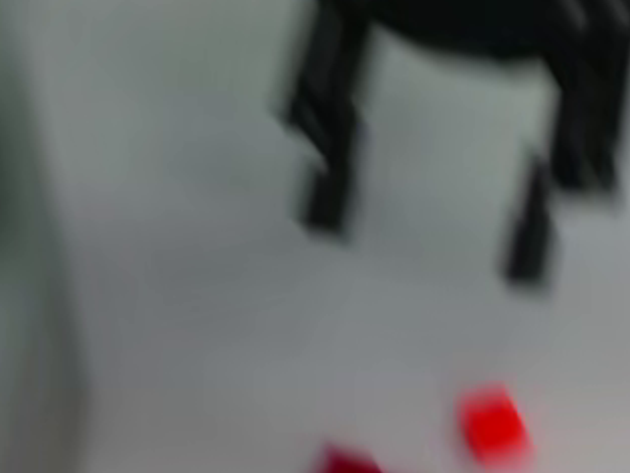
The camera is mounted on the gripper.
<question>Planning a pinch grasp on the small red cube @ (496, 435): how wide is it?
(A) 4.8in
(B) 0.7in
(C) 1.3in
(D) 2.5in</question>
<answer>B</answer>
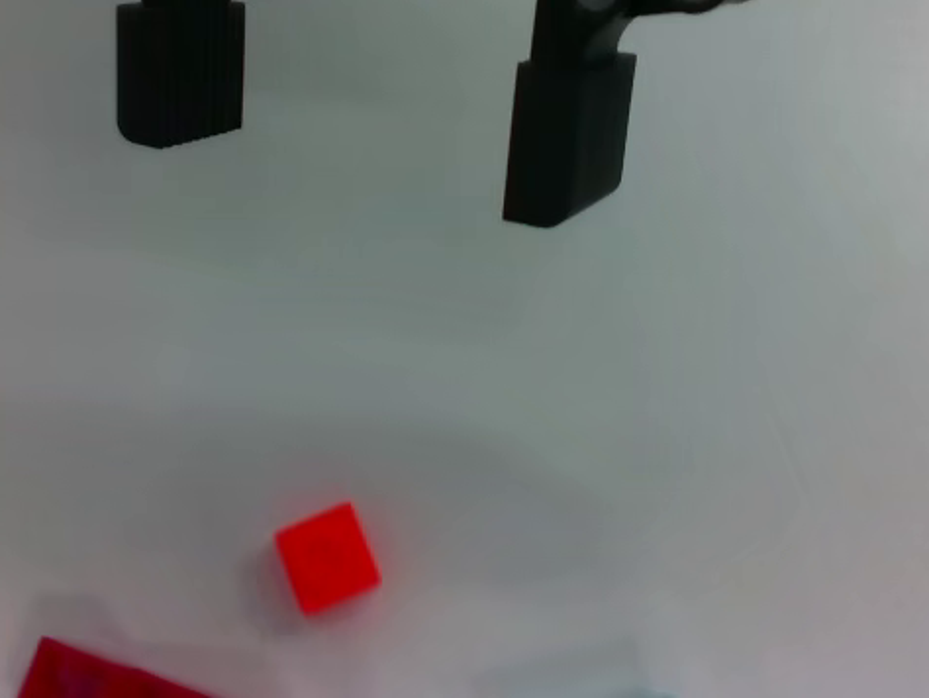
<question>Planning a pinch grasp on the bright red block @ (324, 551): how wide is it (inches)?</question>
<answer>0.6in.</answer>
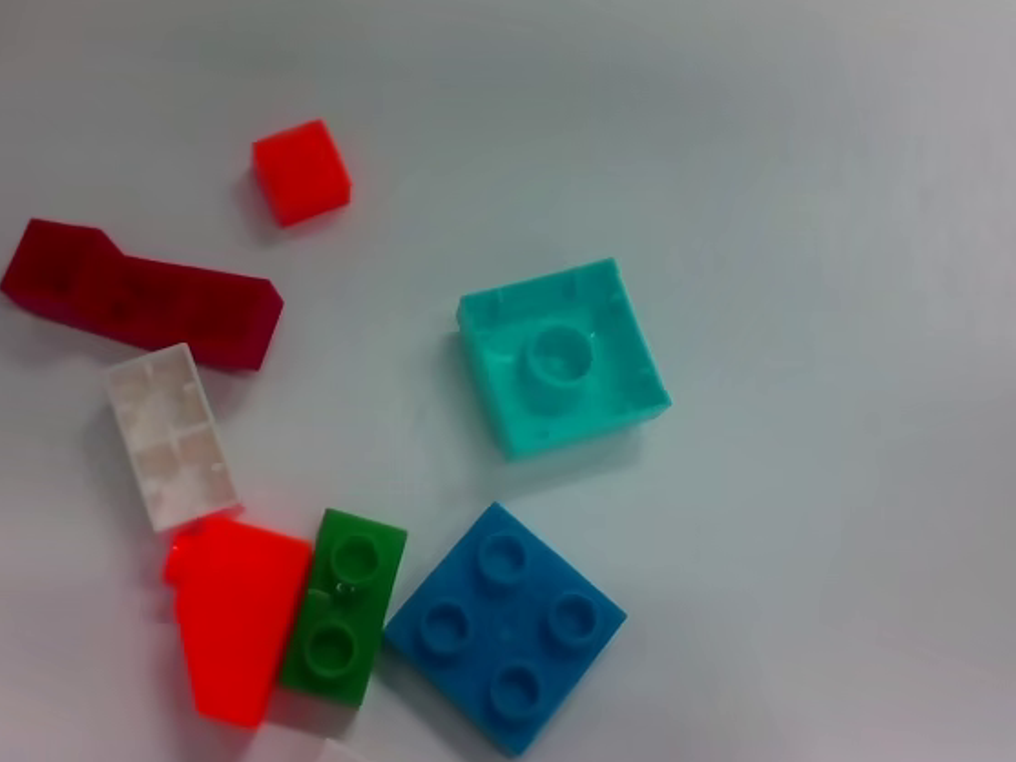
<question>Planning a pinch grasp on the white block @ (154, 389): how wide is it (inches)?</question>
<answer>0.6in.</answer>
